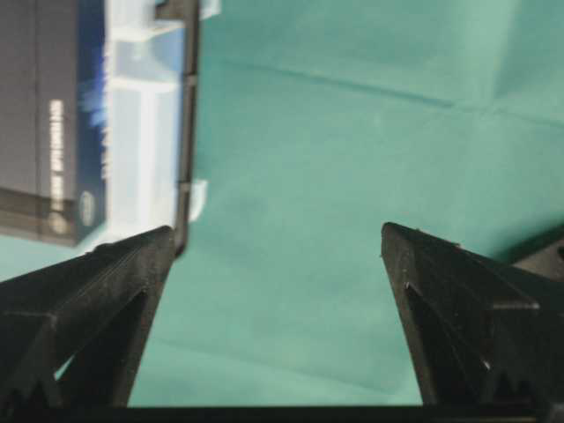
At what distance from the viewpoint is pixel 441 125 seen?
0.393m

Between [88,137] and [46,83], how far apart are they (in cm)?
3.5

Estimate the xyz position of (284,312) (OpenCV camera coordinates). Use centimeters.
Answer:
(0.5, 7.5, 46.1)

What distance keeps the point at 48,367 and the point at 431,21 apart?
0.345 m

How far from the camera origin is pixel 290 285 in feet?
1.483

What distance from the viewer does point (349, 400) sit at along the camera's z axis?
48.7 cm

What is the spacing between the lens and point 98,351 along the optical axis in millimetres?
125

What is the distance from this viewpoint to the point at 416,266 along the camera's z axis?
0.431 ft

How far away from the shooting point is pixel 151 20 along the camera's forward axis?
23.8 cm

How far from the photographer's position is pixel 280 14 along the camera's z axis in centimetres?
38.0

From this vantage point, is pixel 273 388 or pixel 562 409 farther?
pixel 273 388

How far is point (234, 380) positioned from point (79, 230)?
22.2 cm

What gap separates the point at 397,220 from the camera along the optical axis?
42.2 centimetres

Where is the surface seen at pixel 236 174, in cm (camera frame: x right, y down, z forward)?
(-3.1, -3.3, 42.3)

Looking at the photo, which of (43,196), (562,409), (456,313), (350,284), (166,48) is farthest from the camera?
(350,284)

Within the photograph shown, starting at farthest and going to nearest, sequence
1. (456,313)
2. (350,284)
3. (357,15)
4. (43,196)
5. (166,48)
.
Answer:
1. (350,284)
2. (357,15)
3. (43,196)
4. (166,48)
5. (456,313)

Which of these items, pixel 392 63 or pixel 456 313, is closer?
pixel 456 313

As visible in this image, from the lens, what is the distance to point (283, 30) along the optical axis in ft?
1.260

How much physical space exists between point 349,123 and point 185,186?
0.444 ft

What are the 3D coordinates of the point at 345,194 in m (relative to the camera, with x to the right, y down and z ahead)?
(0.049, -0.019, 0.419)

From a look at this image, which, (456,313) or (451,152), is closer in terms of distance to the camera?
(456,313)

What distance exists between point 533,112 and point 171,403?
0.375 m
